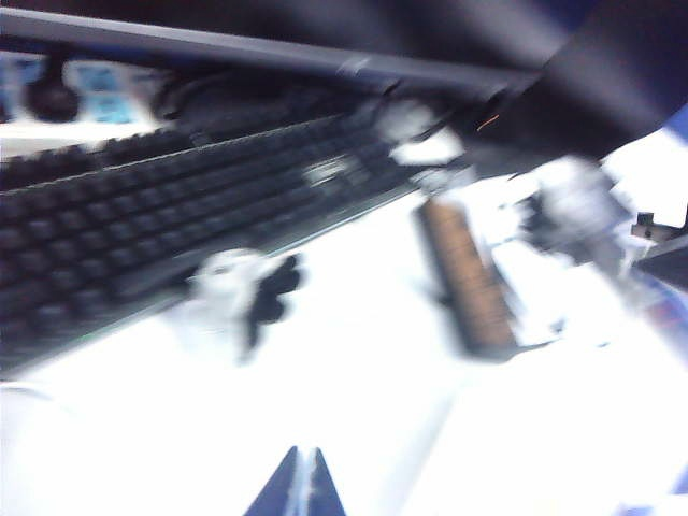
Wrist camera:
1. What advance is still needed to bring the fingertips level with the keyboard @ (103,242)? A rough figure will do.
23 centimetres.
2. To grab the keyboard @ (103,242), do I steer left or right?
Left.
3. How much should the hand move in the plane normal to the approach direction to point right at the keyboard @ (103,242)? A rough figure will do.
16 centimetres to the left, then 7 centimetres down.
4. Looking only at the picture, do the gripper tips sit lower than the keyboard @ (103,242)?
Yes.
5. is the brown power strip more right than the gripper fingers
Yes.
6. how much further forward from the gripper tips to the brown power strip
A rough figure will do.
35 centimetres.
